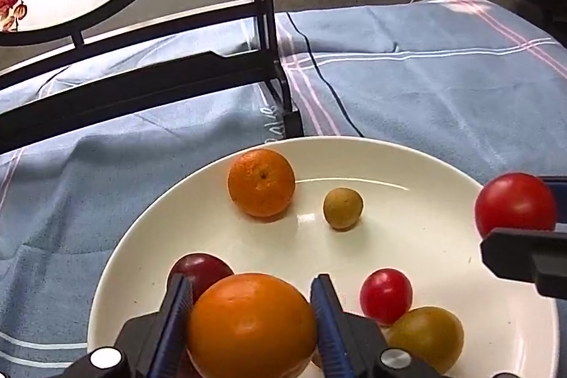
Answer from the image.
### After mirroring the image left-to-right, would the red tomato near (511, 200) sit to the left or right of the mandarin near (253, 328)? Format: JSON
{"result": "left"}

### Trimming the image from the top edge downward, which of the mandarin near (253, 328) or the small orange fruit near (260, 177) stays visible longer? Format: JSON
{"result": "the mandarin"}

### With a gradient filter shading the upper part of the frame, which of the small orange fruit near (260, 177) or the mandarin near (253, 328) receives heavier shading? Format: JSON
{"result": "the small orange fruit"}

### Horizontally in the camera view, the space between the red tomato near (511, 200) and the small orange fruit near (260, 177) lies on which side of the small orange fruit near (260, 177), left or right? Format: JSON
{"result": "right"}

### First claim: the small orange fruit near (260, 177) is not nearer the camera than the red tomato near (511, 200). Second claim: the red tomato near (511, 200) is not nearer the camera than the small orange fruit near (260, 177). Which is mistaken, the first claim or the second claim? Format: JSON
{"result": "the second claim"}

